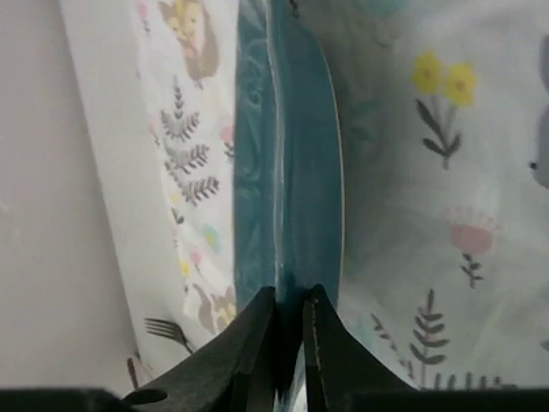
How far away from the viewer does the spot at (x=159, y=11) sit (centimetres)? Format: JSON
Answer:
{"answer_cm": 36.9}
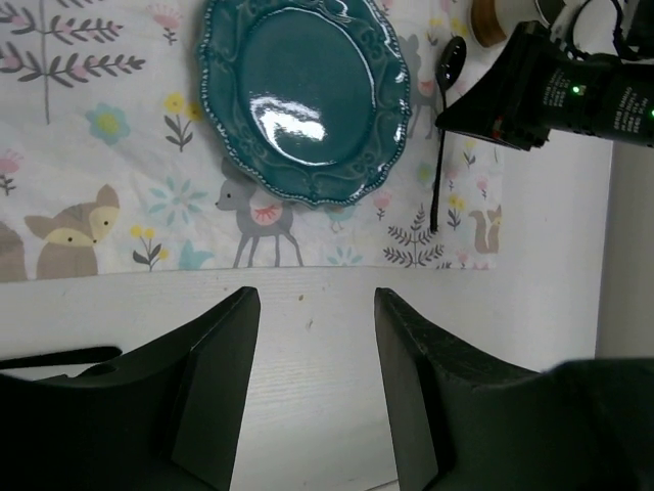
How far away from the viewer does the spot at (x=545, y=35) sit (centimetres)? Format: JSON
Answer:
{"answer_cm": 32.3}
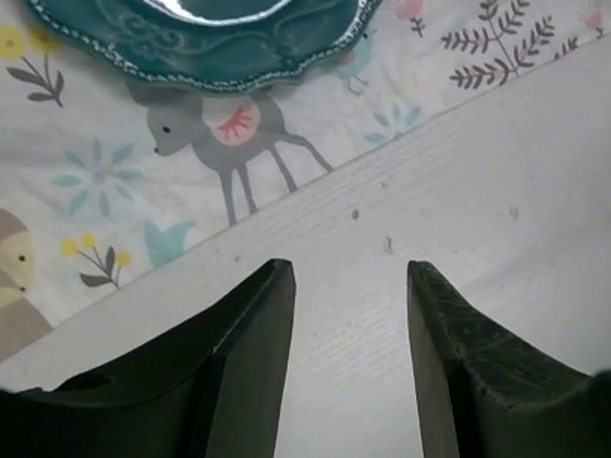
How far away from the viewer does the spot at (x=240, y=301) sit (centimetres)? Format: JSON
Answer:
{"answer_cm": 11.3}
